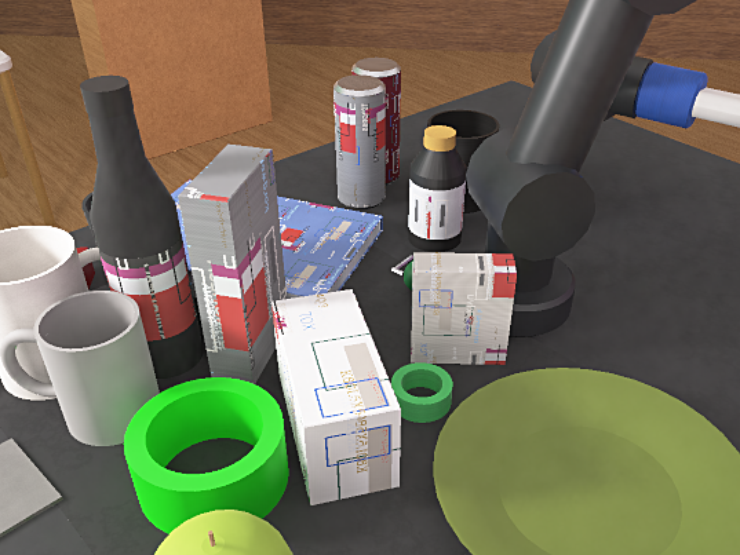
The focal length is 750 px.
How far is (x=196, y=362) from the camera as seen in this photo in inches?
24.34

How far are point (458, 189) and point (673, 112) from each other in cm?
23.6

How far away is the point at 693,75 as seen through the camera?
74.5 cm

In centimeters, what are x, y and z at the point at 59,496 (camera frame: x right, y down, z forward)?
(-20.9, 14.8, 50.4)

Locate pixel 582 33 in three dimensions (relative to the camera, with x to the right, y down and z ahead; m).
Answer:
(0.150, -0.171, 0.532)

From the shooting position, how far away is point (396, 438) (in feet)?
1.58

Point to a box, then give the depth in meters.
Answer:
(462, 307), 0.582 meters

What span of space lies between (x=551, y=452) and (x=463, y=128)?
431mm

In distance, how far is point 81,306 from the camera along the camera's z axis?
552 mm

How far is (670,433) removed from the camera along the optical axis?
53.2 centimetres

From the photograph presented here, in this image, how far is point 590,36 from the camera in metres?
0.53

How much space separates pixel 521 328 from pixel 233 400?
0.832ft

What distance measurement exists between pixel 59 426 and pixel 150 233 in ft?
0.54

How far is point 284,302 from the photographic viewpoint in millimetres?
561

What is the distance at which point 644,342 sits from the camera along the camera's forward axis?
637mm
